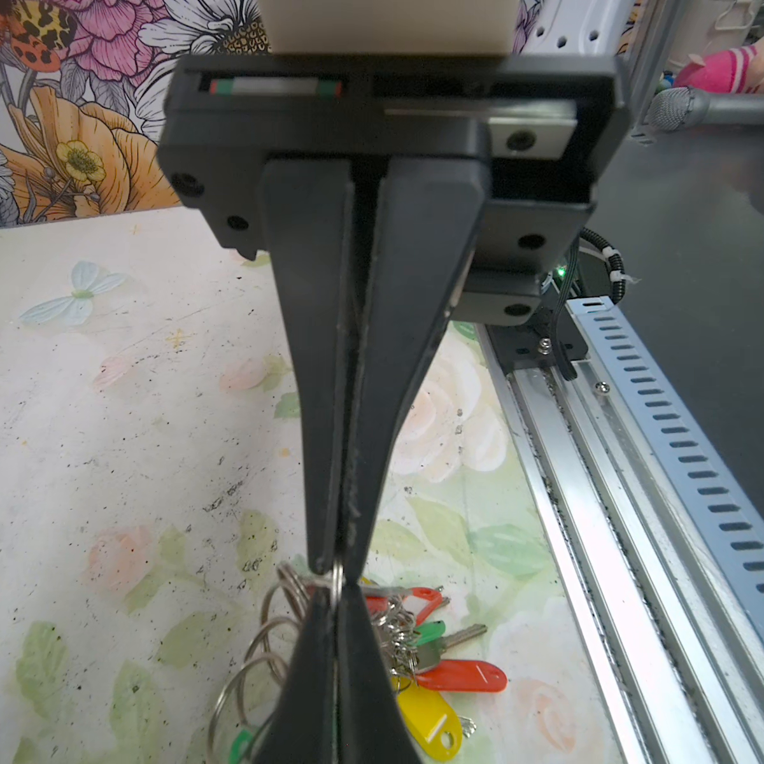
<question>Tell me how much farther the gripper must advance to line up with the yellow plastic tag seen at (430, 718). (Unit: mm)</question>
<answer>That'd be 58 millimetres.</answer>
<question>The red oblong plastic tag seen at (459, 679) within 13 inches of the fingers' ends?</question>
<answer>Yes.</answer>
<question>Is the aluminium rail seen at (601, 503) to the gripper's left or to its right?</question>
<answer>Right, I think.</answer>
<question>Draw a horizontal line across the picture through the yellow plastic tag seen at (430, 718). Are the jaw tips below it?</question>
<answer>No.</answer>
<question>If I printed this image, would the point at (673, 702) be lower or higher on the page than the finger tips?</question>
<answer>In the image, the point at (673, 702) appears lower than the finger tips.</answer>
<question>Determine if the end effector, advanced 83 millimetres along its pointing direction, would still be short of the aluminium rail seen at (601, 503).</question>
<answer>Yes.</answer>
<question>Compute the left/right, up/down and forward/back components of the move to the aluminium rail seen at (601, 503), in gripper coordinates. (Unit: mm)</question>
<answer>Move 183 millimetres to the right, 120 millimetres down and 158 millimetres forward.</answer>
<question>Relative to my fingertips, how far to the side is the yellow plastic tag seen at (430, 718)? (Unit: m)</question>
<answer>0.049 metres to the right.</answer>
